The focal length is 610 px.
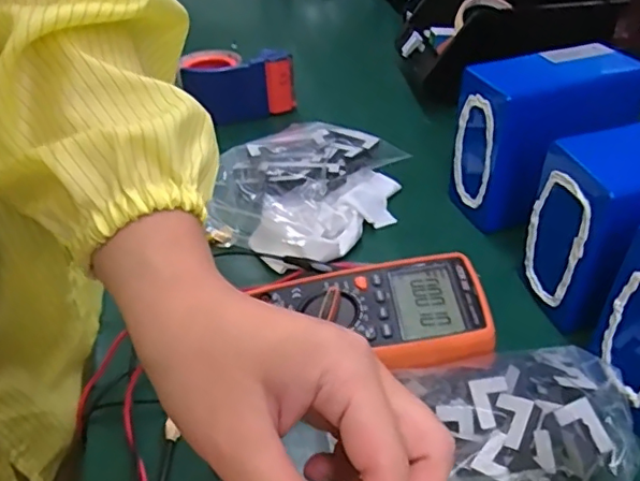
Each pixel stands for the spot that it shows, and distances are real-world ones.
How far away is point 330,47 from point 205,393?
109.1cm

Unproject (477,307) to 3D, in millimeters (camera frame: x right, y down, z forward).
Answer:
(113, 48, 434)

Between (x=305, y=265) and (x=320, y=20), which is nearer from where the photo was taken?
(x=305, y=265)

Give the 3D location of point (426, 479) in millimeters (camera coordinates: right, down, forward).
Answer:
(39, 87, 221)

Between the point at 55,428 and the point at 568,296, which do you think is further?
the point at 568,296

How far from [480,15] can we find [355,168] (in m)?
0.255

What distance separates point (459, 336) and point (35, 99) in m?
0.293

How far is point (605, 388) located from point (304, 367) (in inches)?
10.56

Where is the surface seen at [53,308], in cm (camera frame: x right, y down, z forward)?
(-17.2, 4.4, 39.0)

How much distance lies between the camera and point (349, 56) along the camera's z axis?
3.934ft

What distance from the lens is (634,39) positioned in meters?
0.853

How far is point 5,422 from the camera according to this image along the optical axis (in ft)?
1.175

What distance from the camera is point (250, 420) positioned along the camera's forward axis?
0.209 meters

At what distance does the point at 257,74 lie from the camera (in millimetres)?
733

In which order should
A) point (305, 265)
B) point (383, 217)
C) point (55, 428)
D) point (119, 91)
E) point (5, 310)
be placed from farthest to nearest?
point (383, 217)
point (305, 265)
point (55, 428)
point (5, 310)
point (119, 91)

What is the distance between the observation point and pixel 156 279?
0.792 ft

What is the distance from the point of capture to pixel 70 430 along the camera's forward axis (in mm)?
437

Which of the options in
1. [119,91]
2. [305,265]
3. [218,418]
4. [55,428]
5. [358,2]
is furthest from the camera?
[358,2]

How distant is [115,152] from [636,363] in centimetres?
37.7

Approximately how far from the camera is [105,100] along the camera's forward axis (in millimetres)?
276

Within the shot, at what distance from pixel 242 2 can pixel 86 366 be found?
962 mm

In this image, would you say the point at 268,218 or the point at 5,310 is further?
the point at 268,218

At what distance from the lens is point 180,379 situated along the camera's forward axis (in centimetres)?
21.6
